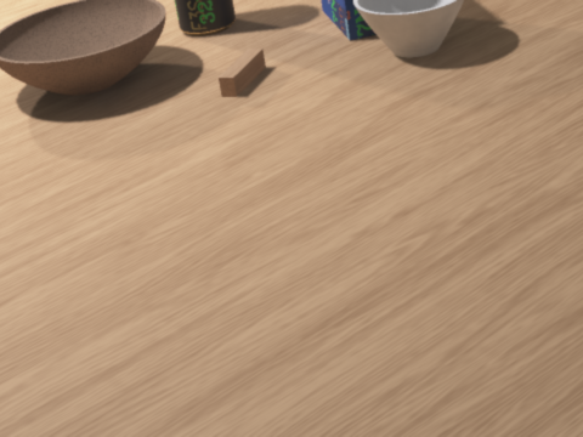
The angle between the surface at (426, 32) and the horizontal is 60 deg.
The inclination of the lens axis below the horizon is 28 deg.
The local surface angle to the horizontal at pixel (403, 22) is 64 deg.
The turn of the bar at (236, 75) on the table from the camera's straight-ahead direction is 26 deg.
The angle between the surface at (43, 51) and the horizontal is 41 deg.
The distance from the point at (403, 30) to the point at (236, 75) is 136 millimetres.
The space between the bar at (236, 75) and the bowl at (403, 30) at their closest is 85 millimetres.
